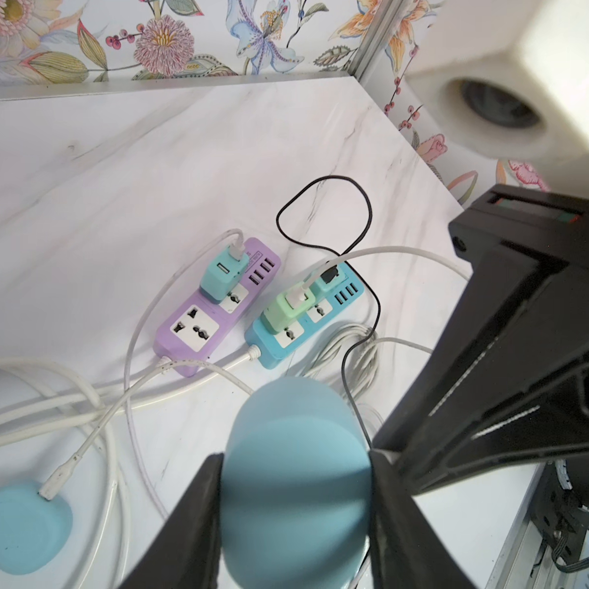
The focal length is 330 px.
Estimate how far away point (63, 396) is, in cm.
26.7
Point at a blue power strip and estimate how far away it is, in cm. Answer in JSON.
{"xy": [278, 346], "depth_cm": 33.9}
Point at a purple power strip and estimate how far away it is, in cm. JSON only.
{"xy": [190, 334], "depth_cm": 30.9}
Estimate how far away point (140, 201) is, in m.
0.386
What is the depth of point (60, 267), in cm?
31.9
